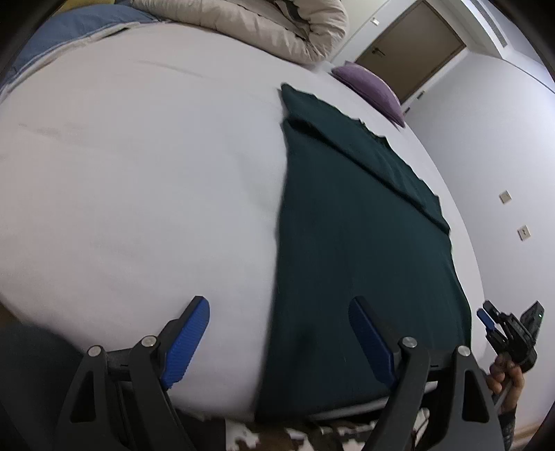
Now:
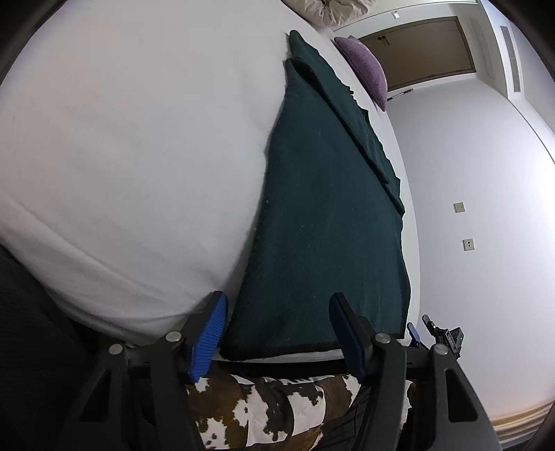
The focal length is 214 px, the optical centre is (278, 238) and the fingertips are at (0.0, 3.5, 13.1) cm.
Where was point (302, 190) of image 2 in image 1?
[319, 259]
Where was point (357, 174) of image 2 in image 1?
[386, 213]
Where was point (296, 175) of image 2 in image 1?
[311, 246]
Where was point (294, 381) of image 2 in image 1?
[352, 428]
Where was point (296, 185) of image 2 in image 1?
[311, 256]
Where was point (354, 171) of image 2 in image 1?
[382, 212]
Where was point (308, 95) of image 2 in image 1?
[313, 152]
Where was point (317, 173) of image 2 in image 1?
[336, 234]
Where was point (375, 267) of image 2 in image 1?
[422, 303]
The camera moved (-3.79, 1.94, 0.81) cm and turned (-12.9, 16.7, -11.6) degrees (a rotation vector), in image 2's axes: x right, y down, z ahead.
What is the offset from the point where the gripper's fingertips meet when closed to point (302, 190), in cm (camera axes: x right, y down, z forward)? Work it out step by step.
Match in image 1: (319, 259)
Lens distortion: small
Without the rotation = (319, 259) rotated by (12.9, -16.7, 11.6) degrees = (256, 212)
Disparity in x = 256 − 302 = -46 px
Pixels from centre = 256 − 278 = -22 px
Depth = (focal length × move right − pixels from centre × move ahead) ÷ disparity = (214 × (-3.79) − (-22) × 0.81) ÷ (-46) = (-811.06 − (-17.82)) ÷ (-46) = -793.24 ÷ (-46) = 17.2 cm
Right of the camera ≈ 2.0 cm
Down from the camera ≈ -4.0 cm
Offset = (right, down, depth) − fingertips = (2.0, -4.0, 17.2) − (0.0, 3.5, 13.1) = (2.0, -7.5, 4.1) cm
Between the fingers? no
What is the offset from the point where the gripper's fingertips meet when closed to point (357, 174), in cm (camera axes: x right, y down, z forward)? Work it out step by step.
Match in image 1: (386, 213)
Lens distortion: too large to triangulate
Depth ≈ 31.3 cm
Right of the camera ≈ 12.7 cm
Down from the camera ≈ -10.2 cm
Offset = (right, down, depth) − fingertips = (12.7, -10.2, 31.3) − (0.0, 3.5, 13.1) = (12.7, -13.7, 18.2) cm
Between the fingers? no
